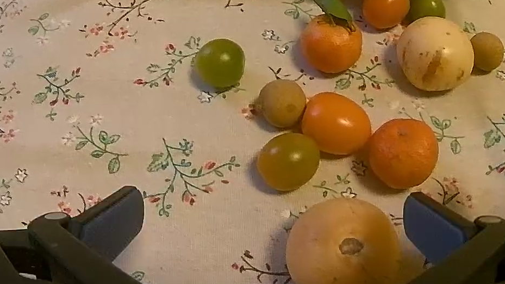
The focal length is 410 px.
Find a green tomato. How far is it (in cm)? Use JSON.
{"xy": [218, 60], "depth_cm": 23.5}
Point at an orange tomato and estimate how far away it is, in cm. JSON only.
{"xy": [335, 121], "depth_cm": 21.0}
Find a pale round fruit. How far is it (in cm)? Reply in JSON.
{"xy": [435, 55], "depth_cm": 22.5}
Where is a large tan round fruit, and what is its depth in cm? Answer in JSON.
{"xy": [341, 246], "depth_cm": 15.7}
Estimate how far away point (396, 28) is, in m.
0.28
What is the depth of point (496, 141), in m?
0.22
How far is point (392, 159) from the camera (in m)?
0.20
